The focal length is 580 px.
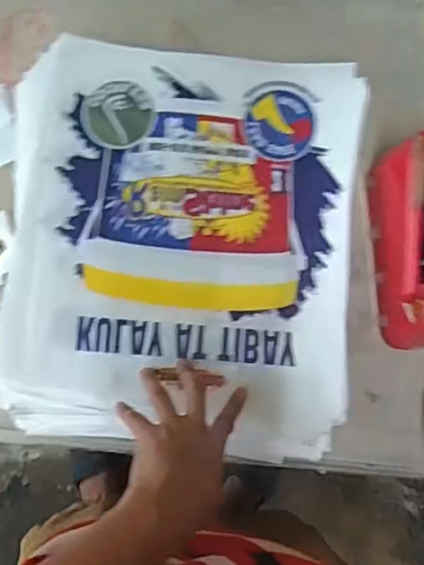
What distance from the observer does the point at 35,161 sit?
1.961ft

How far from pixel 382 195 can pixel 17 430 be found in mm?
462

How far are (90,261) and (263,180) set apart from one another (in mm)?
200

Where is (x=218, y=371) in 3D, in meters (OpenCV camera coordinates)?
(0.006, 0.089, 0.569)

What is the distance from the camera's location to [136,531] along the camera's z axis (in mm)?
389

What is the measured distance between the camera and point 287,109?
0.632 meters

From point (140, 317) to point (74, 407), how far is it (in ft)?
0.375

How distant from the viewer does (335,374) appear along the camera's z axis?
0.582m

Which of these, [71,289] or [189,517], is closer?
[189,517]

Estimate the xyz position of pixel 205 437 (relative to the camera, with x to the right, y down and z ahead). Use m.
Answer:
(-0.006, 0.138, 0.505)

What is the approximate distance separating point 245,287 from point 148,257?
104 millimetres

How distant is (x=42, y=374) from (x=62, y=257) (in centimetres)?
12.0

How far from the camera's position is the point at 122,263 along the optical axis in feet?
1.931

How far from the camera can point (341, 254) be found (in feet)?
1.973

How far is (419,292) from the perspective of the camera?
0.577 m

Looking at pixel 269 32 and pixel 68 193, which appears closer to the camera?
pixel 68 193

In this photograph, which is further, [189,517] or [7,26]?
[7,26]

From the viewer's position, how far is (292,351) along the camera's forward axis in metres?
0.586

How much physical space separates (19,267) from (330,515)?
3.533 feet

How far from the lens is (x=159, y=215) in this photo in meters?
0.602

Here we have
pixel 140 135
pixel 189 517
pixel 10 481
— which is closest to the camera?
pixel 189 517

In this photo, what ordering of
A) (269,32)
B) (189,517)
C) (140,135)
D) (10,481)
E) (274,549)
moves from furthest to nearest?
(10,481) → (269,32) → (140,135) → (274,549) → (189,517)

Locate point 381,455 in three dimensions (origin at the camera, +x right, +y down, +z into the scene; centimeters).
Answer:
(18.3, 18.7, 62.6)
